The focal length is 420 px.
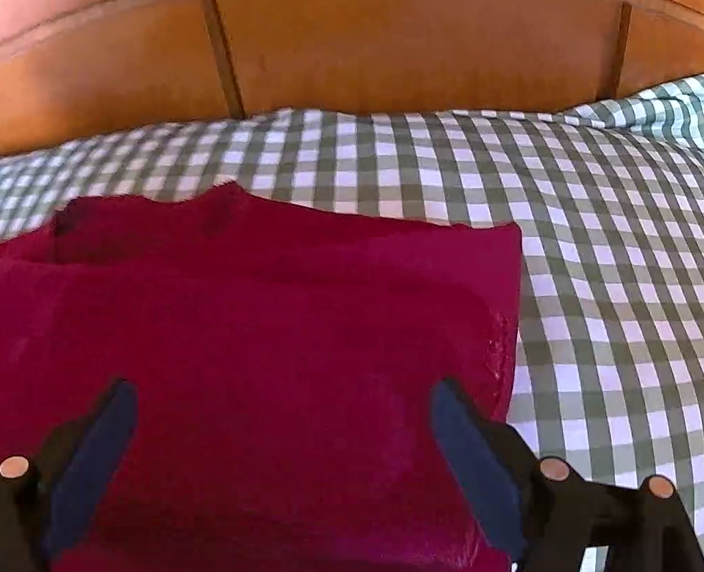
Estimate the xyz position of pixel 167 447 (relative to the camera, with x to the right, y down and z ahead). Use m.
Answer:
(-0.074, 0.068, 0.154)

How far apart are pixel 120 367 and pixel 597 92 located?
0.48 m

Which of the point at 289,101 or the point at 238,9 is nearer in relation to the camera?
the point at 238,9

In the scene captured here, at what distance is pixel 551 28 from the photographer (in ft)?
1.04

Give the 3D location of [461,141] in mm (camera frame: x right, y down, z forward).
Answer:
(92, -114, 320)

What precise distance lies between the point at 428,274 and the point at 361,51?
0.25 m

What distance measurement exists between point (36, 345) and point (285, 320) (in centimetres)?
14.3

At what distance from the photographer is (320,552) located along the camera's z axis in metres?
0.14

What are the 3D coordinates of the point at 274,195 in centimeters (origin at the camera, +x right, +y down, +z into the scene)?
(-5.3, -6.4, 28.8)

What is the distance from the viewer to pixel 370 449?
15.6cm

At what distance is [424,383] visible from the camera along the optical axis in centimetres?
17.1

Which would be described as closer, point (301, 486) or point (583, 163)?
point (301, 486)

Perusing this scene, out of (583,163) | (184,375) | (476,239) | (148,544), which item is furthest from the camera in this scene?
(583,163)

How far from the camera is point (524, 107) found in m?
0.39

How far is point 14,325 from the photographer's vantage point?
0.19 meters

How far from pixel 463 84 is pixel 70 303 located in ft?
1.25

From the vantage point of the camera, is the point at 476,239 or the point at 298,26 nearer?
the point at 476,239

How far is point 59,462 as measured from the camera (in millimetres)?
66

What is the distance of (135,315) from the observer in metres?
0.18

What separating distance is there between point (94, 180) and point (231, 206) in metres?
0.16

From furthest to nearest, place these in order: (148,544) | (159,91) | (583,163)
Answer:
(159,91)
(583,163)
(148,544)

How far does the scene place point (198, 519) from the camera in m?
0.14

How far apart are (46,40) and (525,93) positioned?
51.8 centimetres
